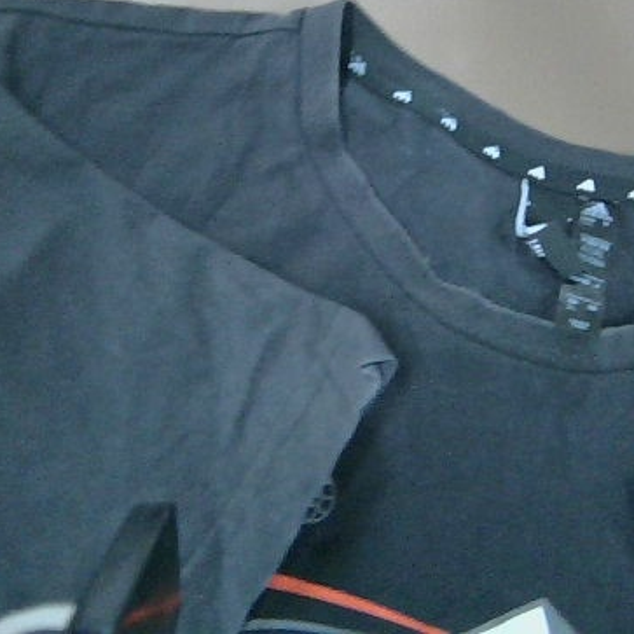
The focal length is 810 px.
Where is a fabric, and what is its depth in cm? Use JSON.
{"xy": [133, 254], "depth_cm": 25.7}
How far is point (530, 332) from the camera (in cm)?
28.2
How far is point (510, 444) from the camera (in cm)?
26.3
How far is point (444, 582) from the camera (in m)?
0.239
